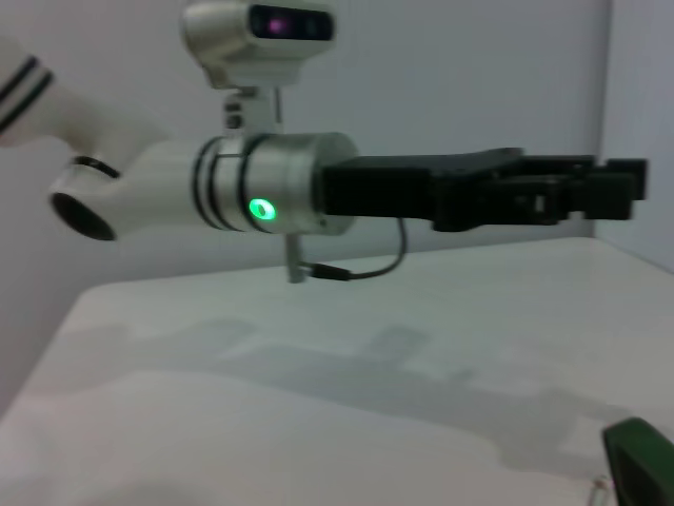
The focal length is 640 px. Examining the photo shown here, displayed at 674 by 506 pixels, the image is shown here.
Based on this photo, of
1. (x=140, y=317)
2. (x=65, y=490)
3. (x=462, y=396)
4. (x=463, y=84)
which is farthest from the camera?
(x=463, y=84)

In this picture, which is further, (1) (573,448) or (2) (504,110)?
(2) (504,110)

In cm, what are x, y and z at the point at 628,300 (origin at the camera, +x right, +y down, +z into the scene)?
(26.2, 4.3, 59.3)

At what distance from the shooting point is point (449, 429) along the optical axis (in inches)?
15.75

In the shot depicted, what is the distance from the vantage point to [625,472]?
0.789ft

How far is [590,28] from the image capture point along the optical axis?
71.8cm

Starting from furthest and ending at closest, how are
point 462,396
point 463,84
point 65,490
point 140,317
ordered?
point 463,84 → point 140,317 → point 462,396 → point 65,490

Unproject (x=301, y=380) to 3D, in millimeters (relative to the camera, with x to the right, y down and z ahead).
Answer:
(-31, 92, 469)

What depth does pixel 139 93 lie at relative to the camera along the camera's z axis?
2.168 ft

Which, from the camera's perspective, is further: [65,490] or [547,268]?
[547,268]

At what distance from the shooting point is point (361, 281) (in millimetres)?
683

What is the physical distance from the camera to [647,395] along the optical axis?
430mm

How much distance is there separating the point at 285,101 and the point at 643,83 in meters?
0.376

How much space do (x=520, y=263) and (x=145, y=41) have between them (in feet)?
1.515

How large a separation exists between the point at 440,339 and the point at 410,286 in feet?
0.448

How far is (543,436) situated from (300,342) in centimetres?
21.8

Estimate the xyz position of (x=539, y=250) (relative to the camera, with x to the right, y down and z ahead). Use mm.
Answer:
(232, -5, 758)

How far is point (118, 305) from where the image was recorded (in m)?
0.632

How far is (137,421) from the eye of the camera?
16.54 inches

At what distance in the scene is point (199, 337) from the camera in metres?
0.550

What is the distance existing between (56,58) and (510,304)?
19.85 inches

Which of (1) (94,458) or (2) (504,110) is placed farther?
(2) (504,110)

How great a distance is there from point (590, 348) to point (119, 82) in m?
0.512
